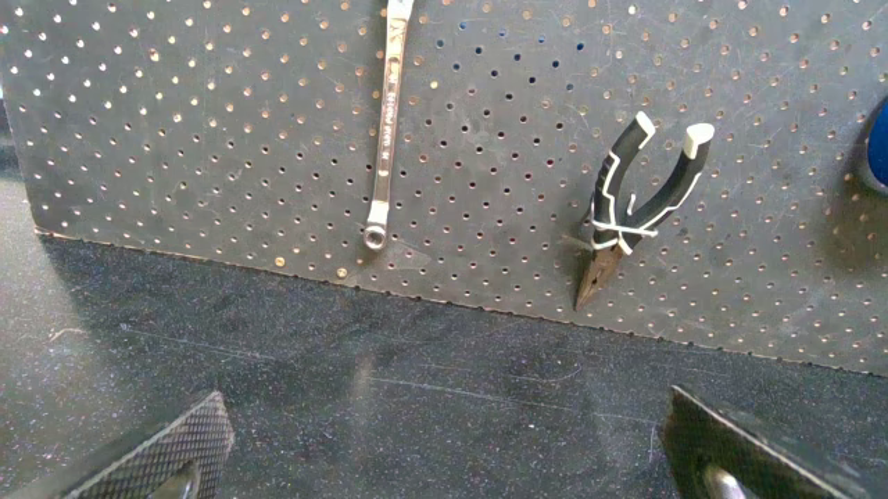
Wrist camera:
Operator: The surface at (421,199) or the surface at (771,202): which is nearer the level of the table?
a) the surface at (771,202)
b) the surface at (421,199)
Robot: b)
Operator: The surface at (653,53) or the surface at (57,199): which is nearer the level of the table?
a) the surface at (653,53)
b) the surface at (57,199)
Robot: b)
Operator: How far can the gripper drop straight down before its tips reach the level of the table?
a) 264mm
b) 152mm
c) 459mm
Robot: b)
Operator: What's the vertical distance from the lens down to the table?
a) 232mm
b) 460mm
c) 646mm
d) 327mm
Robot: a)
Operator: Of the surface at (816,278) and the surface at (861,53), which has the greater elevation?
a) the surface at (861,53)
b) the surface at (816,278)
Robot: a)
